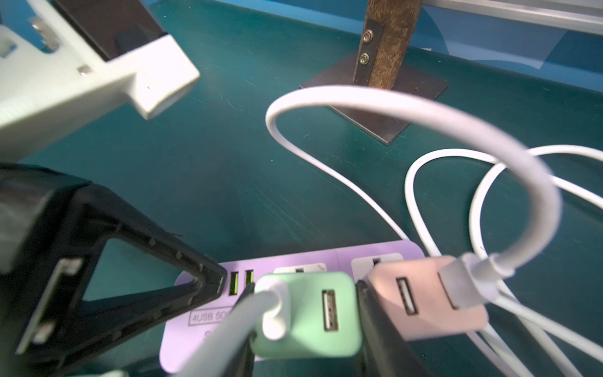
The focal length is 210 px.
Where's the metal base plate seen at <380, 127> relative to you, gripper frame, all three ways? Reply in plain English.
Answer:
8.3 cm to the right, 2.6 cm up and 18.0 cm forward, gripper frame.
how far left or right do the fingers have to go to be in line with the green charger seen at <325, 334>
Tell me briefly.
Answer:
About 0.3 cm to the right, I think.
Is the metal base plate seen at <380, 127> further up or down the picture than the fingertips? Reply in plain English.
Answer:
In the picture, the metal base plate seen at <380, 127> appears further up.
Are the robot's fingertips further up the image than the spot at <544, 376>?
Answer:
Yes.
